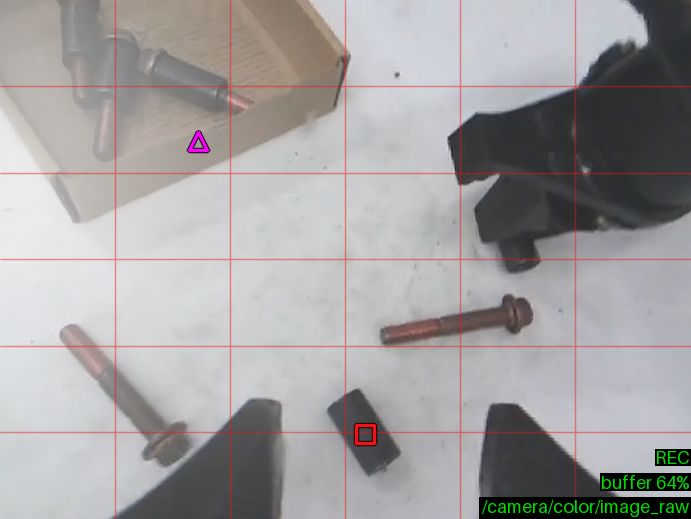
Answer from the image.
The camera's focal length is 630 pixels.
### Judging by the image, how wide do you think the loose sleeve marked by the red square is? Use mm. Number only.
17

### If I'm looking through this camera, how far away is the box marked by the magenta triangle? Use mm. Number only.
297

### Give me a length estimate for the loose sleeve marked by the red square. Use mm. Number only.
34

